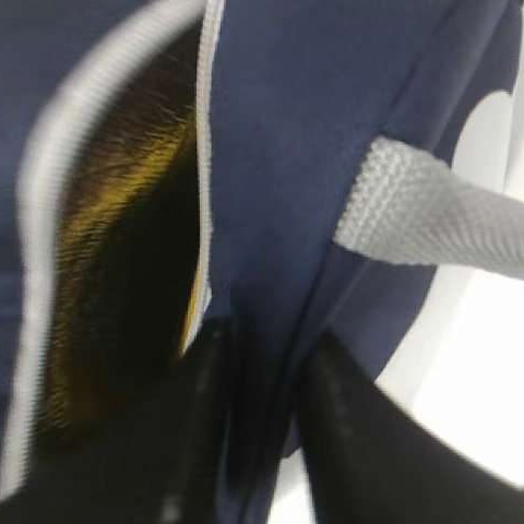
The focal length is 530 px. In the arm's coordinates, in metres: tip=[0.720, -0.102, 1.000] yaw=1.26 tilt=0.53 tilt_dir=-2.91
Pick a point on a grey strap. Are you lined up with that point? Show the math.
Grey strap: pixel (412, 213)
Where the gripper would land: (262, 354)
Offset right in the image ≈ 0.033 m
Offset up in the image ≈ 0.028 m
Image right, in the arm's axes = (cos(yaw), sin(yaw)) = (cos(1.26), sin(1.26)) = (0.306, 0.952)
Image up, in the arm's axes = (-sin(yaw), cos(yaw)) = (-0.952, 0.306)
Move = offset right * image right + offset up * image up = 0.033 * (0.306, 0.952) + 0.028 * (-0.952, 0.306) = (-0.017, 0.040) m
New position = tip + move = (0.720, -0.102) + (-0.017, 0.040) = (0.703, -0.062) m
Length of the move = sqrt((-0.017)^2 + 0.040^2) = 0.043 m
Lined up (within 0.02 m)? 0.043 >= 0.02, so no
